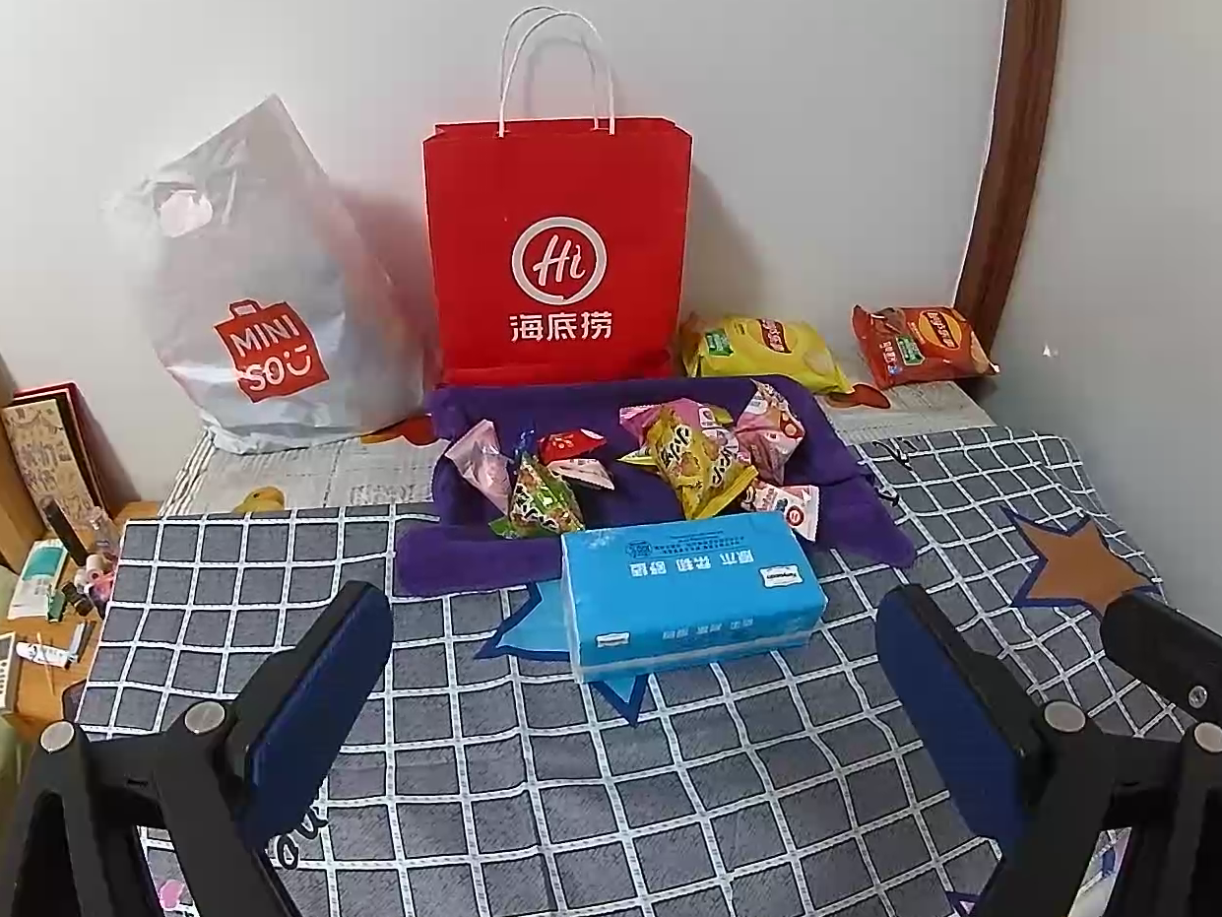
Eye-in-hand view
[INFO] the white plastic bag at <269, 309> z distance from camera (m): 0.443
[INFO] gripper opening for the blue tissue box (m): 0.094
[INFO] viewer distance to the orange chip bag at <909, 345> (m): 0.699
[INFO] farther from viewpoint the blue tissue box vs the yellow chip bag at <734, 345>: yellow chip bag
